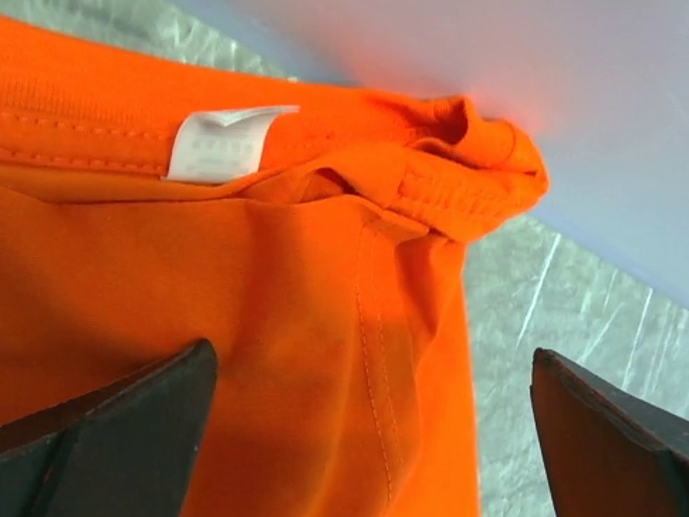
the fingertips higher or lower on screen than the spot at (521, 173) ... lower
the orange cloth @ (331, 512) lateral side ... left
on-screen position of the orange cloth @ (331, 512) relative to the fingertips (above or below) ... below
